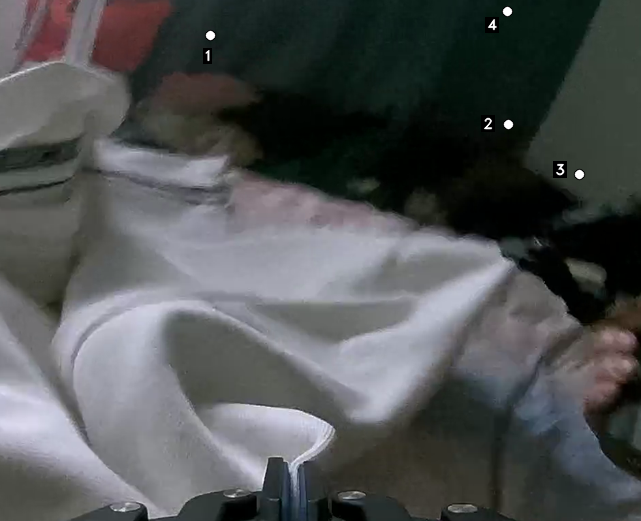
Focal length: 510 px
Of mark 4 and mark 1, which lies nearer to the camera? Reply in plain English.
Mark 1 is nearer.
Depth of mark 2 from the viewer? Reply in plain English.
It's 178 cm away.
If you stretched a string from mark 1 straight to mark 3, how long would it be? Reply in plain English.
~138 cm
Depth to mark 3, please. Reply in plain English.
I'd say 175 cm.
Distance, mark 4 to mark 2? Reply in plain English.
Somewhere around 44 cm.
